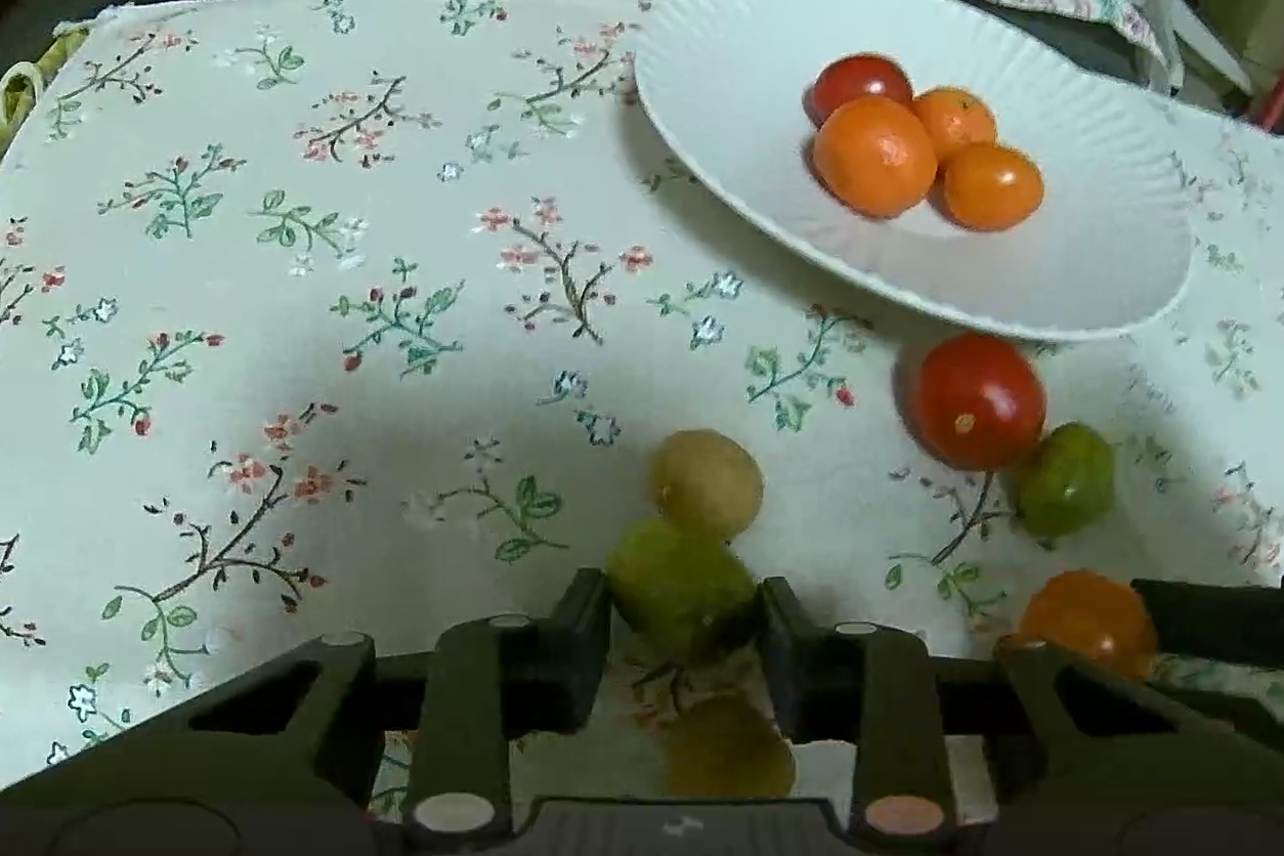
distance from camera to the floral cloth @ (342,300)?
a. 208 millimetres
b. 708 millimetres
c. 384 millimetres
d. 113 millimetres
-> a.
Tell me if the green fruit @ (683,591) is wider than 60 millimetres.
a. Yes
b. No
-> b.
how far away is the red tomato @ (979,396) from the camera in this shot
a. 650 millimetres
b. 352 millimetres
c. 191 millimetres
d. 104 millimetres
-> c.
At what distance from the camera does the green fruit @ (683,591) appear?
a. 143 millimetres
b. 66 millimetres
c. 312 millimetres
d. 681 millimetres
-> a.
